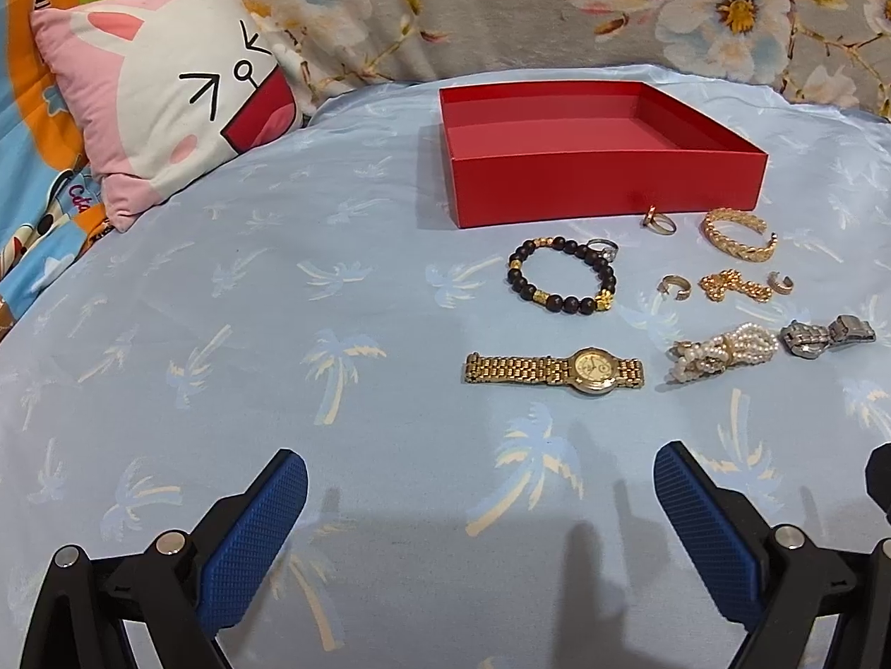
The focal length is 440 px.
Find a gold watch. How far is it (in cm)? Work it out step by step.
Position in the image: (555, 369)
Edges: (466, 359), (644, 376)
Size in pixels = √((644 - 466)² + (376 - 359)²) = 179 px
Actual size ≈ 7.7 cm
Depth = focal length × actual size / size in pixels = 440 × 7.7 / 179 = 18.9 cm
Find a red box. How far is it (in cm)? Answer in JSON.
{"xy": [601, 154], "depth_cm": 25.4}
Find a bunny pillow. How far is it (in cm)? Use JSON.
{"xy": [174, 90], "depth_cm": 37.2}
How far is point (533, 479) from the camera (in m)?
0.148
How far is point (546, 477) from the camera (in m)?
0.148
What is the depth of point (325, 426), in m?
0.170
